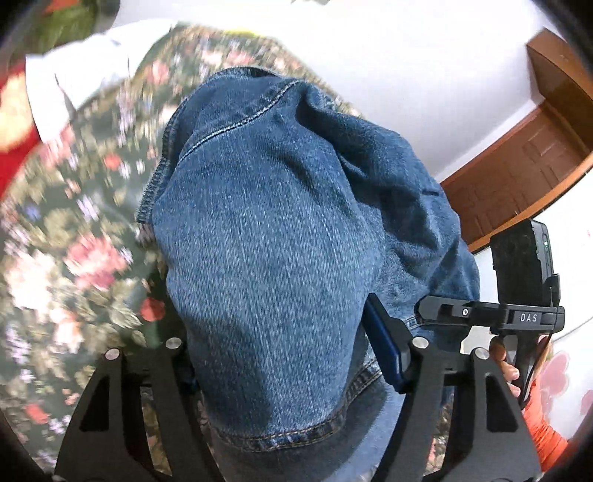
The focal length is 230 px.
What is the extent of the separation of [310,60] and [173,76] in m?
1.118

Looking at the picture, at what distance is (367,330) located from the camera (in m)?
0.092

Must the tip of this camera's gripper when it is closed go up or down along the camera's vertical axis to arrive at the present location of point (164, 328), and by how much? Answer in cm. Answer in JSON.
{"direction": "down", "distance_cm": 5.1}

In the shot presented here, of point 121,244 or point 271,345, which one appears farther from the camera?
point 121,244

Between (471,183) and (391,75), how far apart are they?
1.317 meters

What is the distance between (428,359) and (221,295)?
0.073 meters

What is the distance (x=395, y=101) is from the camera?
4.249 feet

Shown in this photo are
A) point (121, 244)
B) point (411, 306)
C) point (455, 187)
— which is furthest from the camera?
point (455, 187)

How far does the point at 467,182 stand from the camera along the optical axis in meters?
1.715

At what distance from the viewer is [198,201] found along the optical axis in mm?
75

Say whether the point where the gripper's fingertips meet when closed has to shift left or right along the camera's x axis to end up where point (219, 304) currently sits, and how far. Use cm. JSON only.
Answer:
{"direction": "left", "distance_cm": 2.3}

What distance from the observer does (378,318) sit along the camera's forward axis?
0.088 metres

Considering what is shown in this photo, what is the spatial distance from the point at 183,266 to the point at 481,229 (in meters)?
2.266

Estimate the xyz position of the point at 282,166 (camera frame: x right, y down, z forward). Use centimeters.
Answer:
(-0.5, -2.6, 8.0)

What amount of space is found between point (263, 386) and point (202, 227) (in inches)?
2.21

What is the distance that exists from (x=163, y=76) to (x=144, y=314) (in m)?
0.395

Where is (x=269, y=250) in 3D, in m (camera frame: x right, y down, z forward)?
(-0.008, 0.004, 0.069)

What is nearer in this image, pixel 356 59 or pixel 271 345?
pixel 271 345

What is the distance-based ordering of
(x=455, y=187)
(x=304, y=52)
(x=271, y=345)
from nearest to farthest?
(x=271, y=345), (x=304, y=52), (x=455, y=187)

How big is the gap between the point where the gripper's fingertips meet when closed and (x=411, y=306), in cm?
8.6

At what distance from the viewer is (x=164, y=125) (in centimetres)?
24.4

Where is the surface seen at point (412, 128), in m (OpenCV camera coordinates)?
(0.930, -0.889, 1.498)

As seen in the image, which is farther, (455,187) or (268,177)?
(455,187)

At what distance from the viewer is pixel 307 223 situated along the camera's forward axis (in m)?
0.075

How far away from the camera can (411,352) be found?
0.069 meters

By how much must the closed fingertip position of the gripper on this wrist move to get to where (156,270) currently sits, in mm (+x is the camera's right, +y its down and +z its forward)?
(-140, -3, 64)

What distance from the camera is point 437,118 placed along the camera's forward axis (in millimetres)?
1398
